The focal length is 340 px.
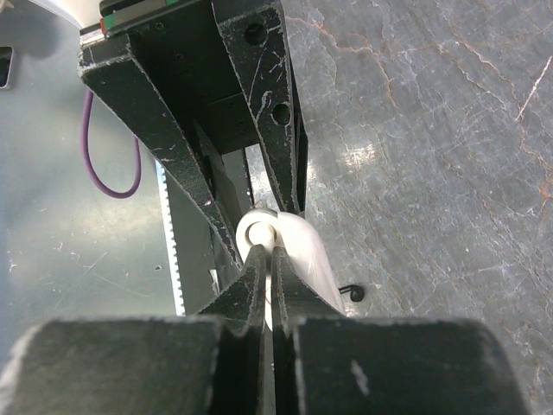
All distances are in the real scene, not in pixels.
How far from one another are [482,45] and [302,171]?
1.001ft

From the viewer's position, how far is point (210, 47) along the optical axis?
0.129 m

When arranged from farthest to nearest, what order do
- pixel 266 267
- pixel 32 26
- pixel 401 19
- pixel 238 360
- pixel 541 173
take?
pixel 32 26
pixel 401 19
pixel 541 173
pixel 266 267
pixel 238 360

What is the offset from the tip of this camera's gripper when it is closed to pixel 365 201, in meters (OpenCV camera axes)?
(0.102, -0.029, 0.227)

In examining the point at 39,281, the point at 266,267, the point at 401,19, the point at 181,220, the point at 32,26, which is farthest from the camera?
the point at 32,26

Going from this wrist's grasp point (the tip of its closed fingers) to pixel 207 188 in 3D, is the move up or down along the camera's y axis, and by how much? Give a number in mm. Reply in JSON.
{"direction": "up", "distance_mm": 30}

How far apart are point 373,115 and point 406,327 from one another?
1.239 ft

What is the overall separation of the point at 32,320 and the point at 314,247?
1.832ft

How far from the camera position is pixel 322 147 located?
0.395m

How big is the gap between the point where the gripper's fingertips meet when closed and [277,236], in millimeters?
9

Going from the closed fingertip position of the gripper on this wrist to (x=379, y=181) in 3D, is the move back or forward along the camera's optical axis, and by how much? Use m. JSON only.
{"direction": "forward", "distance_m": 0.223}

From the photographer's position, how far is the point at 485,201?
1.113ft

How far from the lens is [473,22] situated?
0.354m

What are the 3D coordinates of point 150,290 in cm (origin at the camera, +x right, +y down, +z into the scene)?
(-16.6, 10.9, 45.0)

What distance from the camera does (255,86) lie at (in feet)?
0.411

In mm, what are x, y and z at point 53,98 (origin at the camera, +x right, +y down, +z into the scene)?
(-354, -174, 534)

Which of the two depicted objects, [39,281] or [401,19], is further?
[39,281]

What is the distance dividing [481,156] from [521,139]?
0.126 feet

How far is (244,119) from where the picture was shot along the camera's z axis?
17.6cm

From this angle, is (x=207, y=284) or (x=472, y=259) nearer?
(x=472, y=259)

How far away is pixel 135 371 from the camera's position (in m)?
0.031

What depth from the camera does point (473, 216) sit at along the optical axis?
0.342m

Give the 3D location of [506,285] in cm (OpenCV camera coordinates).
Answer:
(22.8, 7.6, 32.9)

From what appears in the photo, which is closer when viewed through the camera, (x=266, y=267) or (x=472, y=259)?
(x=266, y=267)

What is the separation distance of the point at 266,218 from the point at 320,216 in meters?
0.243

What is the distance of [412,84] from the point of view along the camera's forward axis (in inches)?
14.50

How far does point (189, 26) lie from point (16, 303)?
59.2 cm
